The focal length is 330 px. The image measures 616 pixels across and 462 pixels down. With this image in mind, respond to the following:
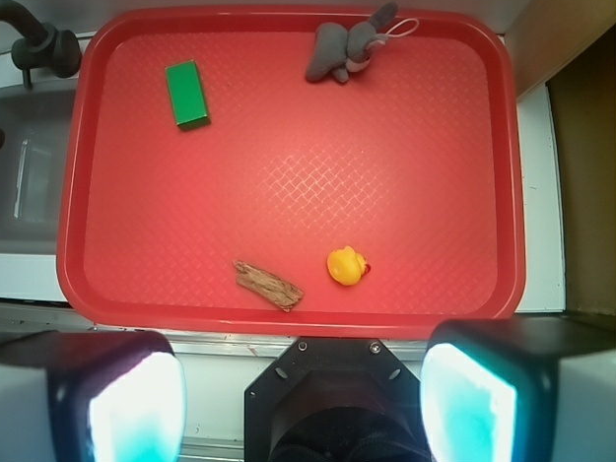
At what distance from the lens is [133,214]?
1.001 feet

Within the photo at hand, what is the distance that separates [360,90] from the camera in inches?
12.81

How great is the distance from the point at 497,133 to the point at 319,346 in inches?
10.61

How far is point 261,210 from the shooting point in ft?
1.01

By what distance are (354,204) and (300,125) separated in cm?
9.4

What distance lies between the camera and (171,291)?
29.9cm

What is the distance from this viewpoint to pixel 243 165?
31.3cm

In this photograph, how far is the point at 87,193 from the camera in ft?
1.00

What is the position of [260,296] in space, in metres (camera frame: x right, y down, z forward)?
(-0.044, 0.060, 0.300)

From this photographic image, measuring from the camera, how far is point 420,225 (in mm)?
314

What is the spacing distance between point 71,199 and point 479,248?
15.60 inches

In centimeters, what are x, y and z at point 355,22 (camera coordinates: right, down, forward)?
(4.7, -20.6, 31.4)

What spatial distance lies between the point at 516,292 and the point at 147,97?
40.5cm

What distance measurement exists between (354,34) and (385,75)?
5.5 centimetres

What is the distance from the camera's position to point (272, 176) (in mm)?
313

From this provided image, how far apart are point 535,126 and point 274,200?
284mm

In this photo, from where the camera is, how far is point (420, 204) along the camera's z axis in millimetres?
316

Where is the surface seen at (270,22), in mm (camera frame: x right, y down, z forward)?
(-37, -211, 319)
